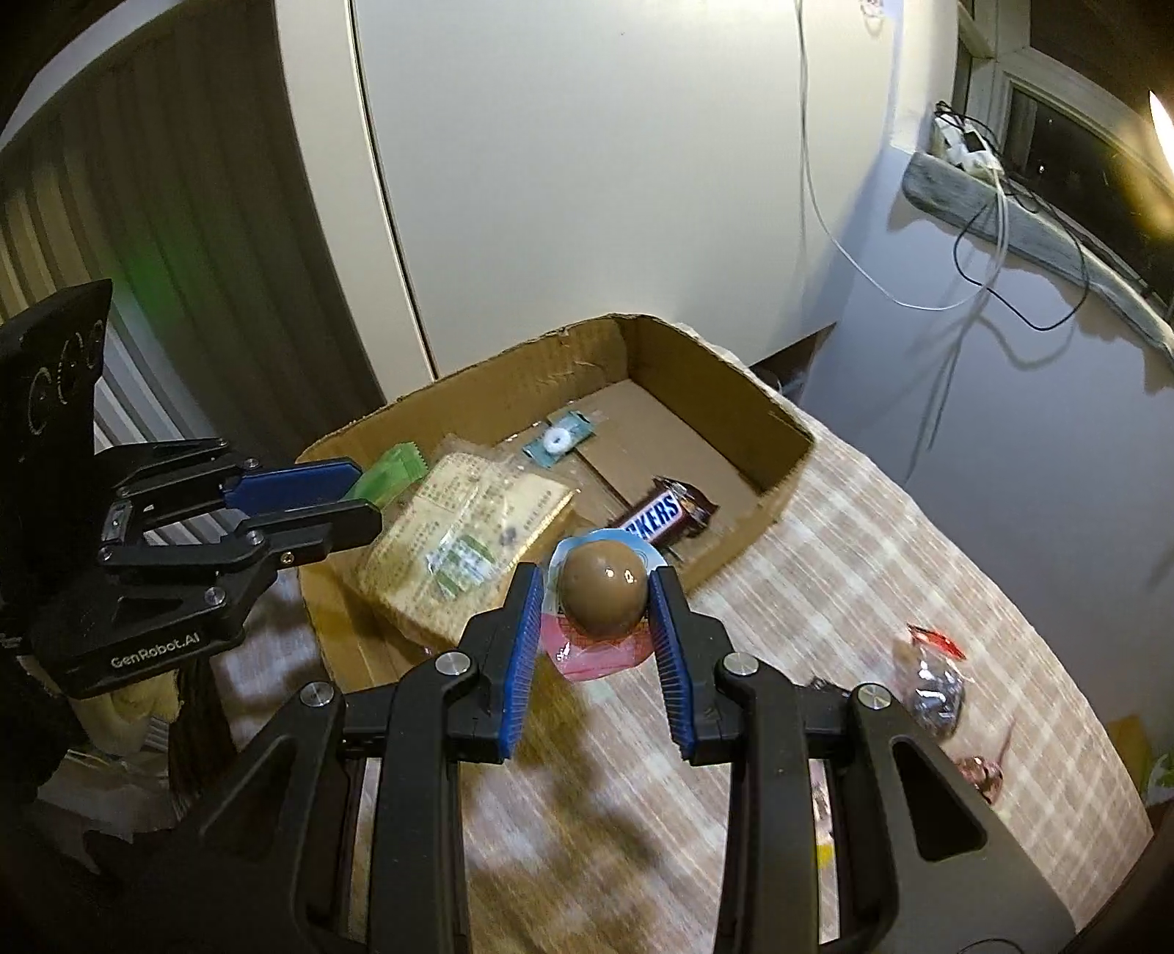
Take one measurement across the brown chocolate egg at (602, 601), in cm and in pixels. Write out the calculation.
Physical size ≈ 2.7 cm
Opposite edges: (602, 539), (602, 638)
Size in pixels = 638 - 539 = 99 px
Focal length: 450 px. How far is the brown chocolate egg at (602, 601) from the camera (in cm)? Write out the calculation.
Distance = focal length · physical size / size in pixels = 450 · 2.7 / 99 = 12.3 cm
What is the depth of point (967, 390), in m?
0.479
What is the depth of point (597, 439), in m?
0.302
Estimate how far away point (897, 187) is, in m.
0.427
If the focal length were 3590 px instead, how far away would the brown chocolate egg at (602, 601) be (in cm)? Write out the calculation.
Distance = focal length · physical size / size in pixels = 3590 · 2.7 / 99 = 97.9 cm
